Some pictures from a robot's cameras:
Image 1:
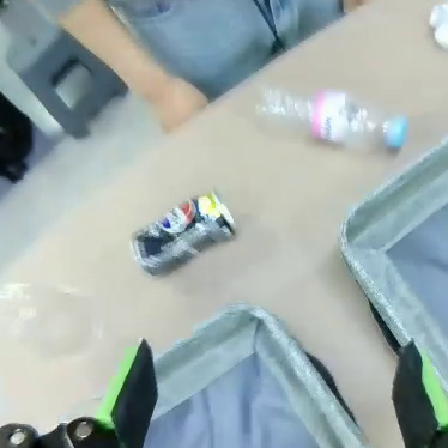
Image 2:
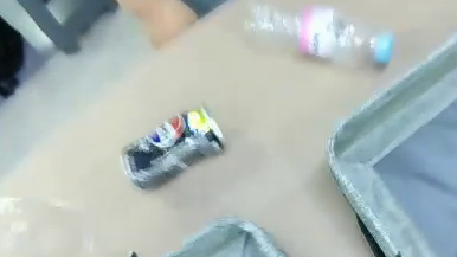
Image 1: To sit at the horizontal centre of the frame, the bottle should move left.
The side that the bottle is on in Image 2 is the right.
